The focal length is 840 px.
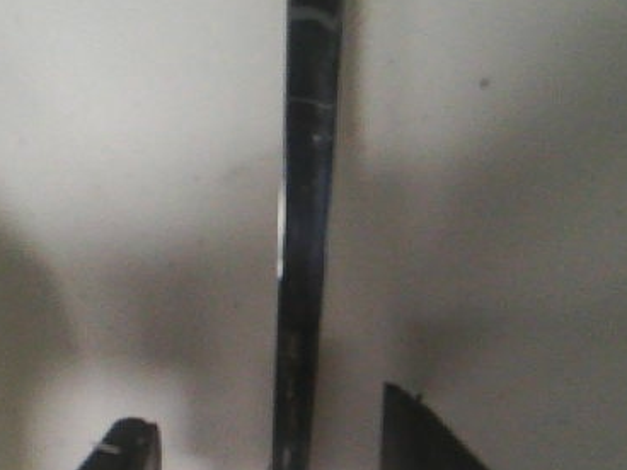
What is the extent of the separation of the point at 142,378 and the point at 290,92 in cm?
5.3

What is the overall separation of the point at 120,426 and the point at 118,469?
0.53 inches

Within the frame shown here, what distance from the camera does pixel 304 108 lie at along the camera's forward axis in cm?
12.1

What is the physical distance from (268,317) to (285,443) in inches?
0.87

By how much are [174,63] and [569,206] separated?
0.06m

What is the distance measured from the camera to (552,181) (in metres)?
0.12

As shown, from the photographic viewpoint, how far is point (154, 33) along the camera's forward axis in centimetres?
12.0

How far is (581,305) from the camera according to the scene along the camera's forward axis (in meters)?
0.13

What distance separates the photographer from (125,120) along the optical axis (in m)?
0.12

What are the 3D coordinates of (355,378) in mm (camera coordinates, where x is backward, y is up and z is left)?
(-134, -23, -7)

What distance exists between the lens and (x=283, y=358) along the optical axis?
0.438 ft

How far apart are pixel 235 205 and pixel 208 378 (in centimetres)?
3.0

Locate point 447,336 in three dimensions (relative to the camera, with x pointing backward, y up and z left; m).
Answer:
(-0.132, -0.016, -0.021)

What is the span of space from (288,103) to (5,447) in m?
0.08

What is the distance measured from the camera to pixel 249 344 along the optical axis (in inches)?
5.25

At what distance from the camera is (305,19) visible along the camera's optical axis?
11.8cm

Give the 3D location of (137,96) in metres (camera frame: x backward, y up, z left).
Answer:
(-0.123, 0.020, 0.026)

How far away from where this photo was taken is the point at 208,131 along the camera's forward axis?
124 mm
